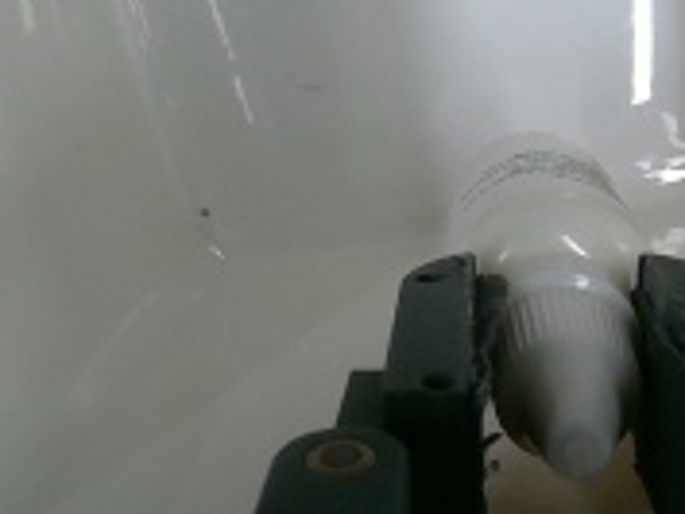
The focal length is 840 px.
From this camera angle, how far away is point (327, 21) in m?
0.199

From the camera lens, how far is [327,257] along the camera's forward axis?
0.212 m

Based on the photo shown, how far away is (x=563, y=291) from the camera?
9.9 cm

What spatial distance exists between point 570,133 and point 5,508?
14.0 cm

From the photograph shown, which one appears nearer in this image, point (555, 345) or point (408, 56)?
point (555, 345)

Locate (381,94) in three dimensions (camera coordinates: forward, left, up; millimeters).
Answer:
(202, -10, 38)

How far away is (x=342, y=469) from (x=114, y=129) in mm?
150

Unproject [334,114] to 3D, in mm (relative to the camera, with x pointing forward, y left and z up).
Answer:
(205, 1, 34)

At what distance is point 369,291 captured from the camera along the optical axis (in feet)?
0.638

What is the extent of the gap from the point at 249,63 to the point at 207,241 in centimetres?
4.5

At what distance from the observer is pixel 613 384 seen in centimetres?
8.8

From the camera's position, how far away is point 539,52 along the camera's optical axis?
194 mm

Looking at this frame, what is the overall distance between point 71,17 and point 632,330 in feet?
0.503

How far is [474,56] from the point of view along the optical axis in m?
0.196

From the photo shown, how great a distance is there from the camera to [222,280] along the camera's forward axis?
0.695ft
